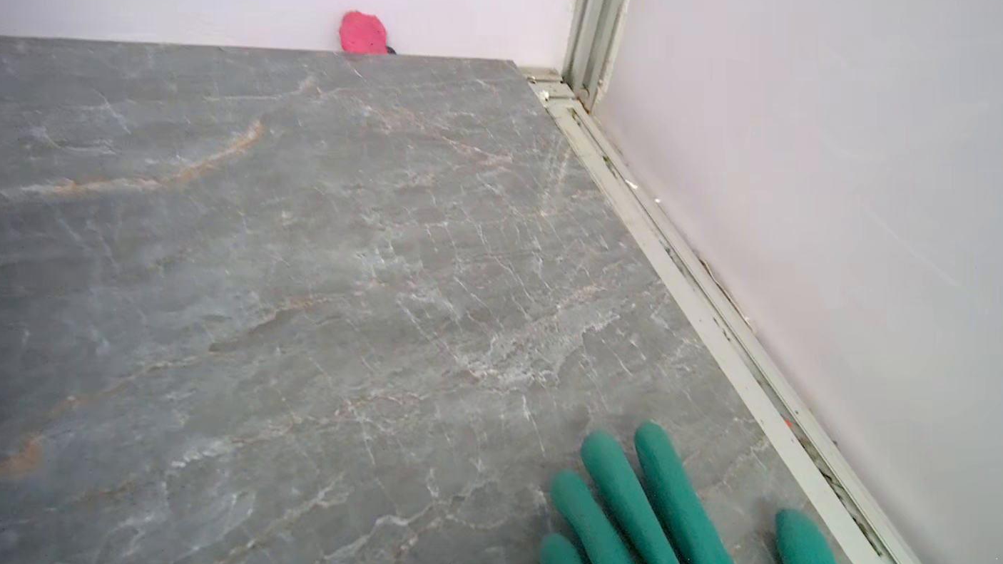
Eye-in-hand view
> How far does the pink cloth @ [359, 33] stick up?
Approximately 2.2 centimeters
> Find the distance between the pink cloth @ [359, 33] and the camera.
Approximately 39.0 centimeters
